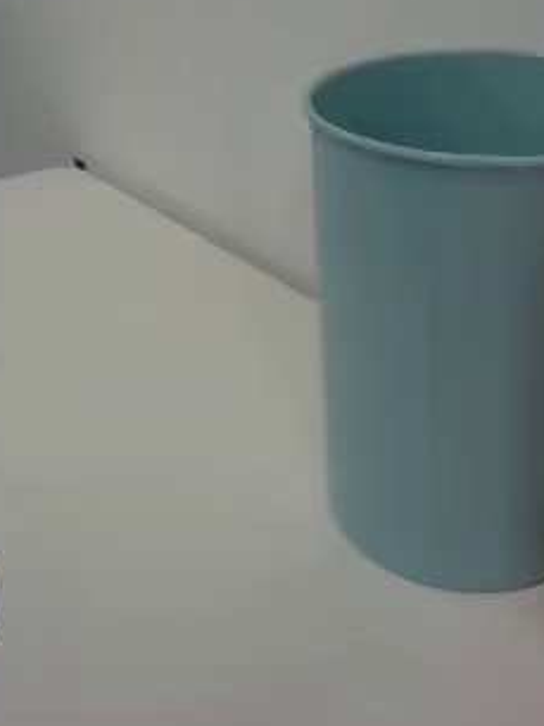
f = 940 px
Operator: In terms of distance from the camera, does the surface at <32, 134> exceed the surface at <443, 561>? Yes or no?
Robot: yes
Operator: please estimate depth for the surface at <181, 55>
Measure in centimetres. A rough figure will do. Write numbers in words.
Robot: seventy-four centimetres
Operator: Now find how far the surface at <443, 561> is from the surface at <200, 674>. Measure in centimetres. A rough figure will do. Write numbers in words.
Robot: twelve centimetres
Operator: Estimate the true distance between the surface at <222, 615> and the surface at <181, 55>. Measure in centimetres. A rough figure will do. Write numbers in words.
Robot: forty-seven centimetres
Operator: Give me the depth of the surface at <222, 615>. Measure in centimetres. A rough figure will do. Write numbers in words.
Robot: forty-five centimetres
Operator: How far away from the viewer does the surface at <188, 100> sit (centimetres)? A rough figure will do. Write numbers in words.
Robot: seventy-six centimetres
